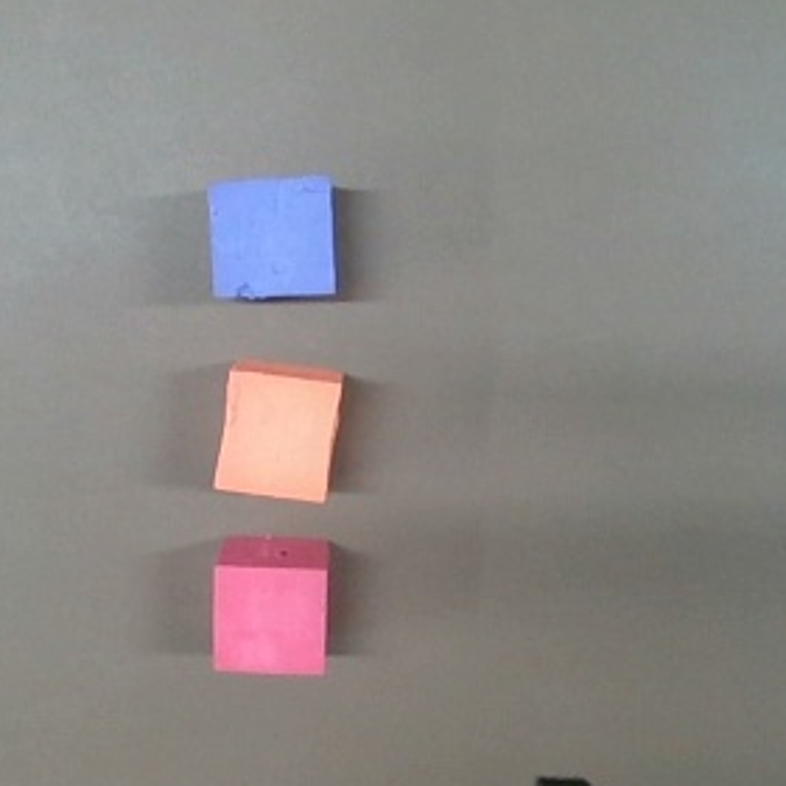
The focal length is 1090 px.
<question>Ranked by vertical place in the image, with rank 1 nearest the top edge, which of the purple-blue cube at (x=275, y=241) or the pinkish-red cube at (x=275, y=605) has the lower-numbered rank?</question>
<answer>The purple-blue cube</answer>
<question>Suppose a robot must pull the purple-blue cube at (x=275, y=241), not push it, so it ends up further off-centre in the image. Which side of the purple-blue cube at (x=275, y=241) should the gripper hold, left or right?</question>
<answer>Left</answer>
